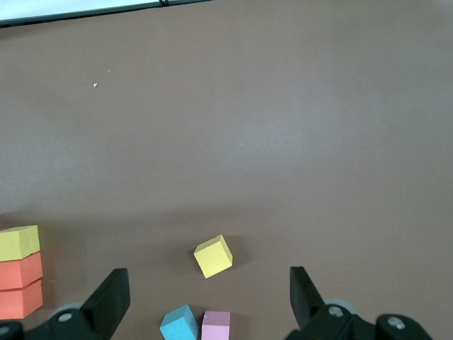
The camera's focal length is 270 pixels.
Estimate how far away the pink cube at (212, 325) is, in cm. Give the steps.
Physical size ≈ 6.0 cm
Opposite edges: (201, 325), (229, 326)
Apparent size = √((229 − 201)² + (326 − 325)²) = 28 px
Distance = focal length × physical size / apparent size = 270 × 6.0 / 28 = 57.9 cm
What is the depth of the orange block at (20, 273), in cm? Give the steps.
Physical size ≈ 6.0 cm
Opposite edges: (17, 260), (24, 286)
Apparent size = √((24 − 17)² + (286 − 260)²) = 27 px
Distance = focal length × physical size / apparent size = 270 × 6.0 / 27 = 60.0 cm
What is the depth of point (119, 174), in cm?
64.2
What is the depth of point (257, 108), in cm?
62.6
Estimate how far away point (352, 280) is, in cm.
62.8
